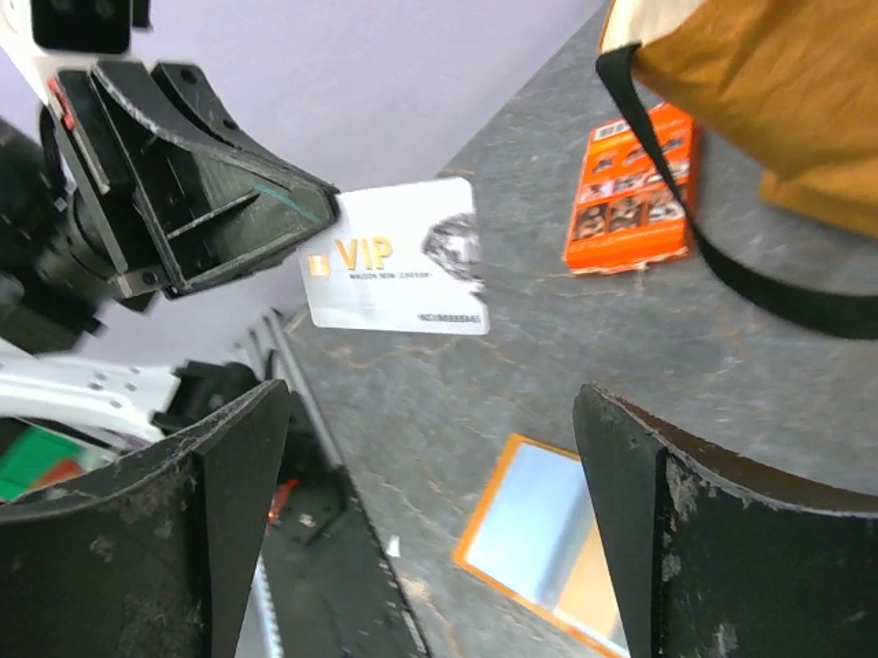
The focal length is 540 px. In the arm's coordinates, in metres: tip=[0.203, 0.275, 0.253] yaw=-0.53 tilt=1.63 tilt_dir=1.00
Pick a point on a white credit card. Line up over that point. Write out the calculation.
White credit card: pixel (398, 266)
Going straight down, the gripper lands at: (667, 608)
Offset right in the picture ~ -0.012 m
Offset up in the picture ~ 0.062 m
Picture right, in the arm's axes = (cos(yaw), sin(yaw)) = (cos(-0.53), sin(-0.53)) = (0.863, -0.506)
Picture up, in the arm's axes = (-sin(yaw), cos(yaw)) = (0.506, 0.863)
Move = offset right * picture right + offset up * picture up = -0.012 * (0.863, -0.506) + 0.062 * (0.506, 0.863) = (0.021, 0.060) m
Target = tip + move = (0.203, 0.275) + (0.021, 0.060) = (0.224, 0.335) m
Distance to move = sqrt(0.021**2 + 0.060**2) = 0.064 m
Lined up before moving (within 0.02 m)? 0.064 >= 0.02, so no
